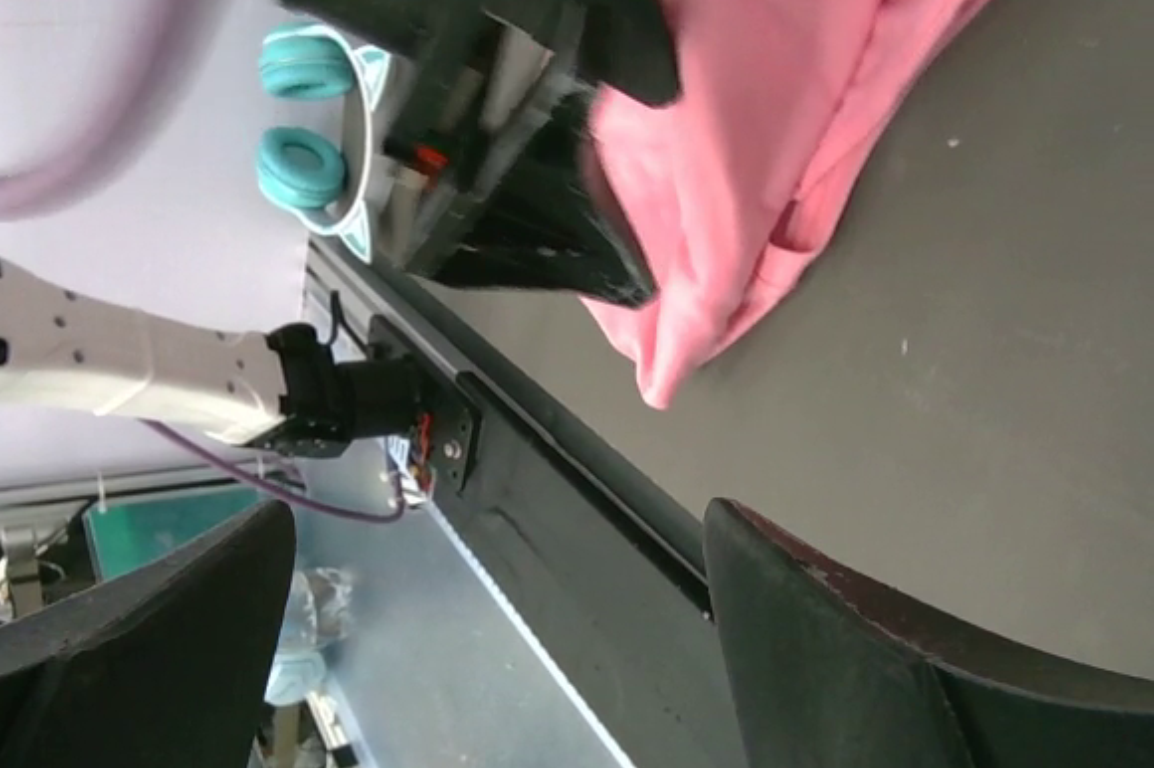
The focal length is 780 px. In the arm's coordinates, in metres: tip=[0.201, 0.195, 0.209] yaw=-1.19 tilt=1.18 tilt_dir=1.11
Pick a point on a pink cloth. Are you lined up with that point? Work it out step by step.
Pink cloth: at (806, 22)
Going straight down, the gripper lands at: (1013, 435)
Gap right in the picture ≈ -0.067 m
Gap up in the picture ≈ 0.144 m
Picture right, in the arm's axes = (cos(yaw), sin(yaw)) = (cos(-1.19), sin(-1.19)) = (0.372, -0.928)
Picture up, in the arm's axes = (-sin(yaw), cos(yaw)) = (0.928, 0.372)
Move = gap right · picture right + gap up · picture up = -0.067 · (0.372, -0.928) + 0.144 · (0.928, 0.372) = (0.109, 0.116) m
New position = tip + move = (0.201, 0.195) + (0.109, 0.116) = (0.310, 0.311) m
Distance to move = √(0.109² + 0.116²) = 0.159 m
Lined up (within 0.02 m)? 0.159 ≥ 0.02, so no
